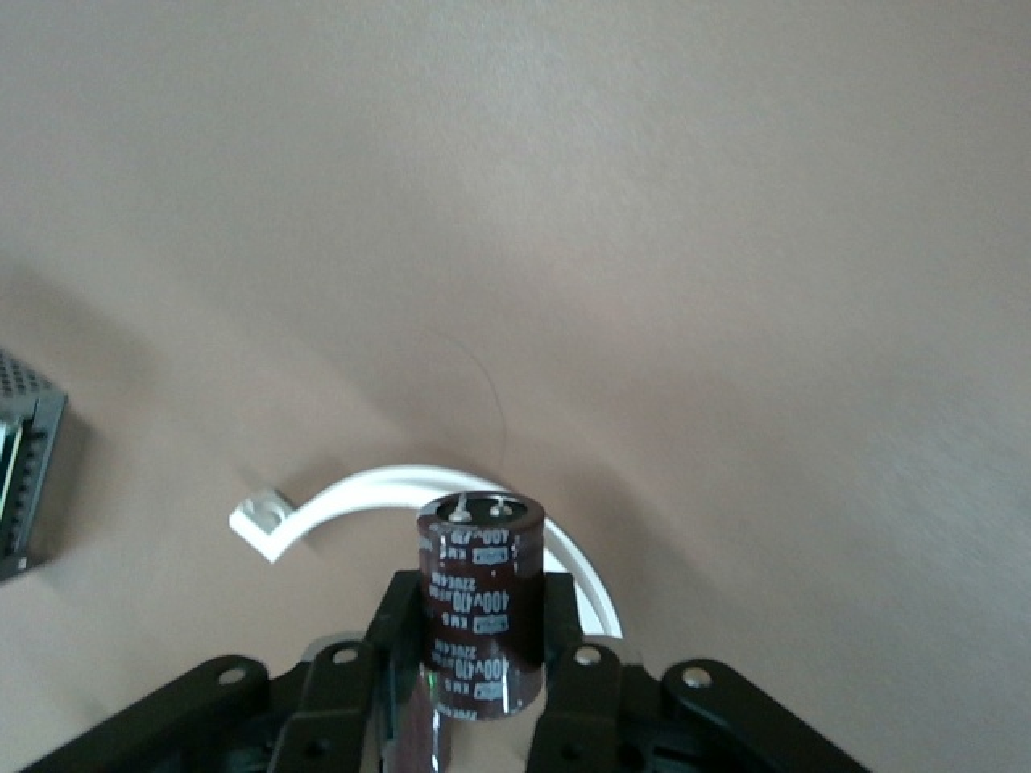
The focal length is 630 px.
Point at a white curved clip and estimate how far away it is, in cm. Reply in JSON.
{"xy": [363, 503], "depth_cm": 23.8}
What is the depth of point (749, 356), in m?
0.213
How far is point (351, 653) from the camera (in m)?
0.118
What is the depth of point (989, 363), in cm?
19.5
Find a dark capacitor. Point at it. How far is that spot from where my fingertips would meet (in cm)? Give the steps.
Where the fingertips would meet: at (481, 629), depth ≈ 16.4 cm
Dark capacitor: at (477, 604), depth ≈ 14.0 cm
Ahead = object depth − fingertip depth = 14.0 − 16.4 = -2.4 cm
Right of the fingertips ≈ 0.1 cm
Down from the fingertips ≈ -1.5 cm
Distance = √(ahead² + right² + down²) = √((-2.4)² + 0.1² + (-1.5)²) = 2.8 cm
